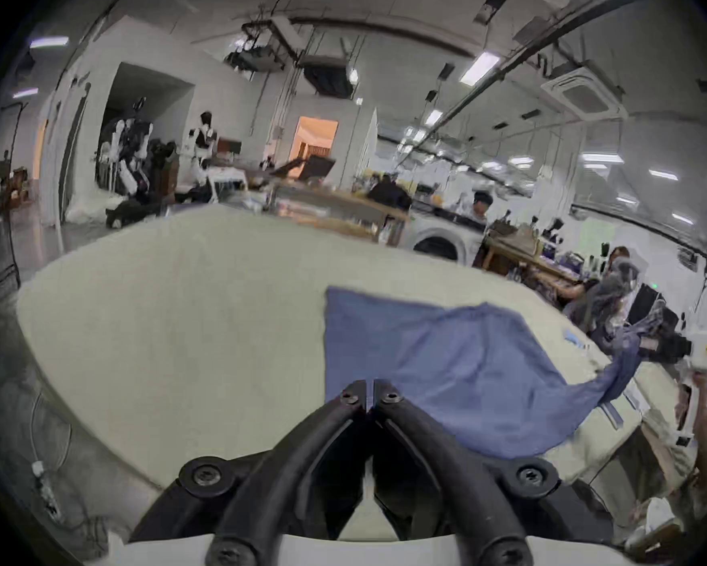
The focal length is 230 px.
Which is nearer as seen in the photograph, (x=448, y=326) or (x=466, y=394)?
(x=466, y=394)

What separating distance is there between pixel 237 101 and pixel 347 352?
6.07 m

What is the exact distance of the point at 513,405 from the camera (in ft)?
0.97

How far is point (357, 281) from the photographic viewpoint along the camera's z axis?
21.75 inches

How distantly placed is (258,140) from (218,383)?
6369 mm

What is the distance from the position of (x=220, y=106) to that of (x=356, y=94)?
345.1 centimetres

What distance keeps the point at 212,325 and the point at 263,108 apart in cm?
644.5

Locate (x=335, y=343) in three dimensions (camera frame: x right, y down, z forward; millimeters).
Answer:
(-28, 92, 339)

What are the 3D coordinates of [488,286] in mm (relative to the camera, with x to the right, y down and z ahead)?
(583, 16, 879)

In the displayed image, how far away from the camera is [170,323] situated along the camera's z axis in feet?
0.86

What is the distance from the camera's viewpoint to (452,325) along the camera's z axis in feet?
1.56

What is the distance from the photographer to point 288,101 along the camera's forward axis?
15.075 ft

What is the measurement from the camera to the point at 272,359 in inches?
11.02

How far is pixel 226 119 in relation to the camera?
12.394ft

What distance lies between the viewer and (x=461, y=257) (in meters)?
1.54

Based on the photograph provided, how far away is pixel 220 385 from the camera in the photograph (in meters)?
0.22

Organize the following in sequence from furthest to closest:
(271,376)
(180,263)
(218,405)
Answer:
(180,263) > (271,376) > (218,405)

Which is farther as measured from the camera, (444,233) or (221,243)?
(444,233)

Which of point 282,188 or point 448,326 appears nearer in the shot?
point 448,326

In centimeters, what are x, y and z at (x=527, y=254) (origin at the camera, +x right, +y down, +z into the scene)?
(131.8, -21.9, 140.7)

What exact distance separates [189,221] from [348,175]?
5964mm

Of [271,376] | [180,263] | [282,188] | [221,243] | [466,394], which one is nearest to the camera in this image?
[271,376]

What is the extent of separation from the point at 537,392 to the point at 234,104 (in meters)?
6.26
